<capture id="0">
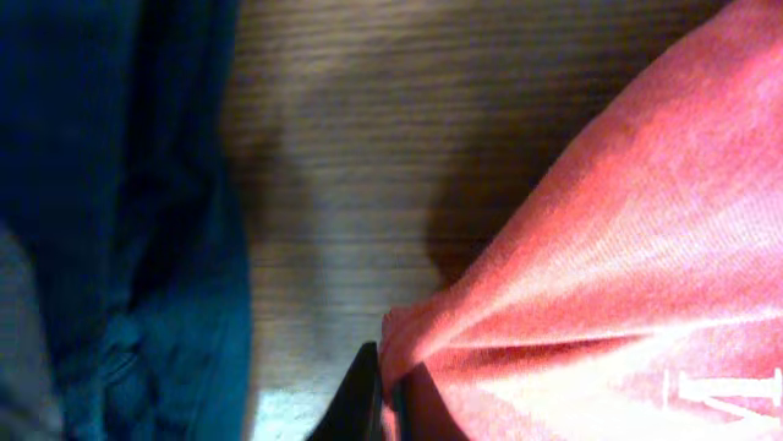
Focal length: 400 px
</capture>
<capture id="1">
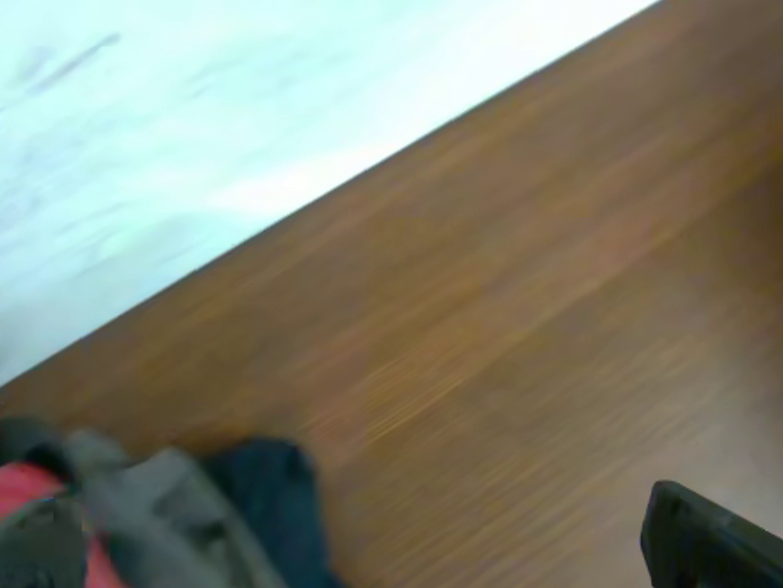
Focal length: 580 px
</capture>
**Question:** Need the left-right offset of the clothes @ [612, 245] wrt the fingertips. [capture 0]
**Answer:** My estimate is 5.3 cm right.

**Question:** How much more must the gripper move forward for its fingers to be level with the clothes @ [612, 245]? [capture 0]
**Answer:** It's 1.1 cm.

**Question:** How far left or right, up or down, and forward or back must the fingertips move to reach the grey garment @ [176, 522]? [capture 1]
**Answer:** I'd say 7.9 cm left, 11.3 cm down and 10.6 cm forward.

